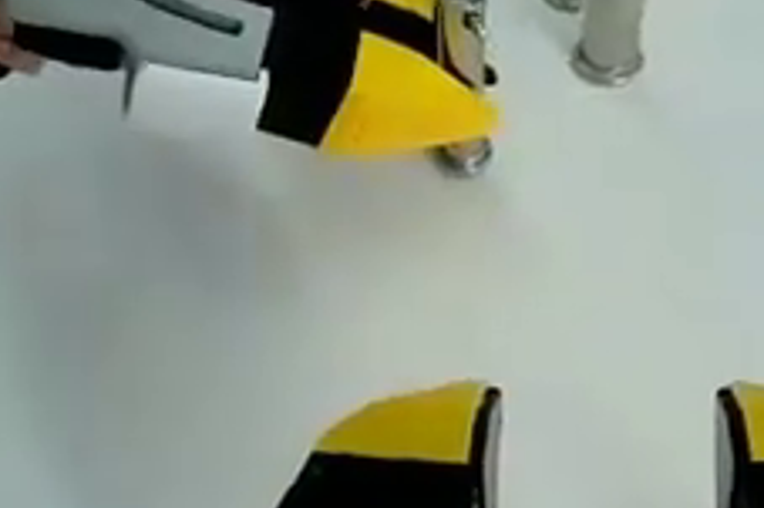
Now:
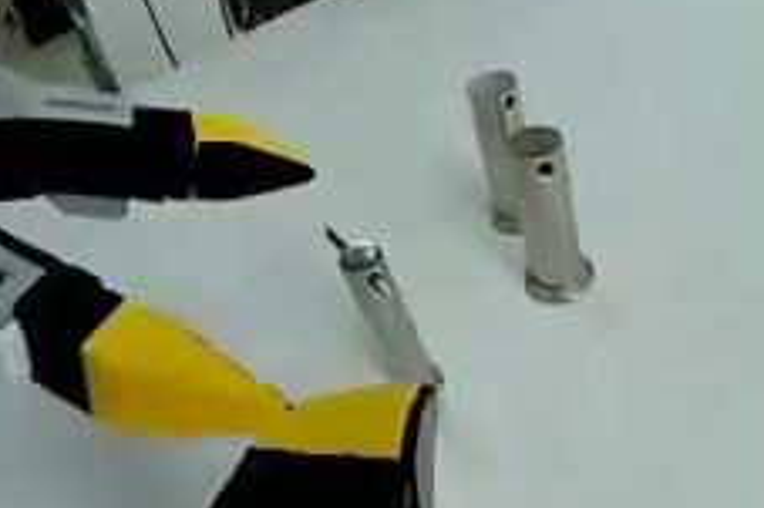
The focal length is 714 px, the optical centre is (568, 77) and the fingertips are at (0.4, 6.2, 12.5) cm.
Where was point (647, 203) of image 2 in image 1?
[702, 15]
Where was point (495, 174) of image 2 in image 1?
out of view
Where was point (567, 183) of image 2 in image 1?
out of view
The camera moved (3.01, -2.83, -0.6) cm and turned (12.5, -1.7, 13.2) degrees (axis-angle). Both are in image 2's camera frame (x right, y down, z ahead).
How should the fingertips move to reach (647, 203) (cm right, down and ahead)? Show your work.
In image 1: (702, 15)
Lens distortion: small
With the camera's turn undone = (702, 15) rotated by (-12.5, 1.7, -13.2) degrees = (724, 138)
Shift in x = 724 - 647 = 77 px
Pixels from centre = 724 - 568 = 156 px
Depth = (focal length × move right - pixels from centre × move ahead) / shift = (714 × 3.01 - 156 × (-0.6)) / 77 = (2149.14 - (-93.6)) / 77 = 2242.74 / 77 = 29.1 cm
Right of the camera = (x - centre x) × depth / focal length = (647 - 568) × 29.1 / 714 = 3.2 cm
Down from the camera = (y - centre y) × depth / focal length = (203 - 77) × 29.1 / 714 = 5.1 cm
Offset = (right, down, depth) - fingertips = (3.2, 5.1, 29.1) - (0.4, 6.2, 12.5) = (2.8, -1.1, 16.6) cm
Would closing now pinch that exact spot? no
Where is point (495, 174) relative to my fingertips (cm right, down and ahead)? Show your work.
In image 1: out of view, so can't triangulate
Estimated depth ≈ 27.6 cm
Right of the camera = (x - centre x) × depth / focal length = (495 - 568) × 27.6 / 714 = -2.8 cm
Down from the camera = (y - centre y) × depth / focal length = (174 - 77) × 27.6 / 714 = 3.7 cm
Offset = (right, down, depth) - fingertips = (-2.8, 3.7, 27.6) - (0.4, 6.2, 12.5) = (-3.2, -2.5, 15.1) cm
Would closing now pinch that exact spot? no
